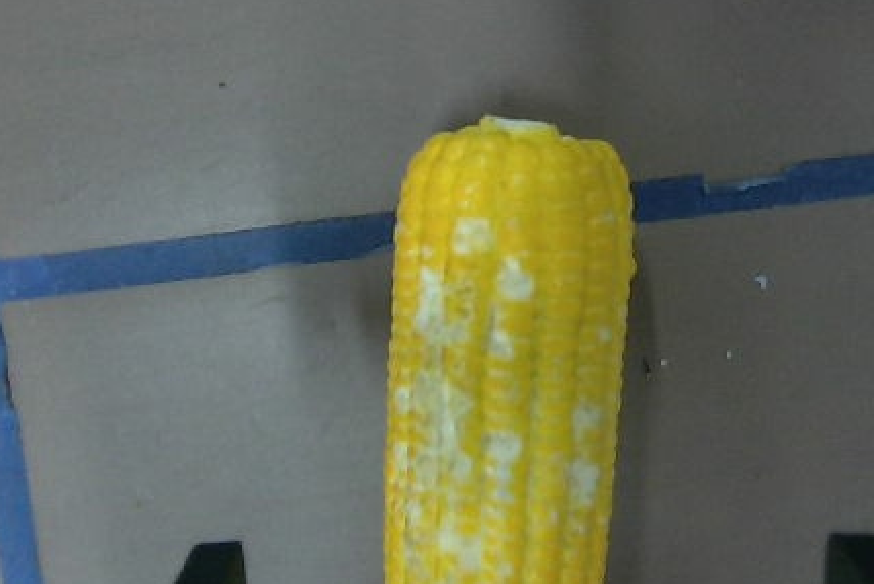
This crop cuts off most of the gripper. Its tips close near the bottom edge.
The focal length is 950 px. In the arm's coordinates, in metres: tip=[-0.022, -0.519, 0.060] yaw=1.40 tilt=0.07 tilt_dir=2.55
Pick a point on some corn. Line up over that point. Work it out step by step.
Corn: pixel (514, 267)
Going straight down, the gripper lands at: (516, 512)
Gap right in the image ≈ 0.000 m
Gap up in the image ≈ 0.048 m
Image right, in the arm's axes = (cos(yaw), sin(yaw)) = (cos(1.40), sin(1.40)) = (0.170, 0.985)
Image up, in the arm's axes = (-sin(yaw), cos(yaw)) = (-0.985, 0.170)
Move = gap right · image right + gap up · image up = 0.000 · (0.170, 0.985) + 0.048 · (-0.985, 0.170) = (-0.047, 0.008) m
New position = tip + move = (-0.022, -0.519) + (-0.047, 0.008) = (-0.069, -0.511) m
Length of the move = √((-0.047)² + 0.008²) = 0.048 m
Already lined up (within 0.02 m)? 0.048 ≥ 0.02, so no
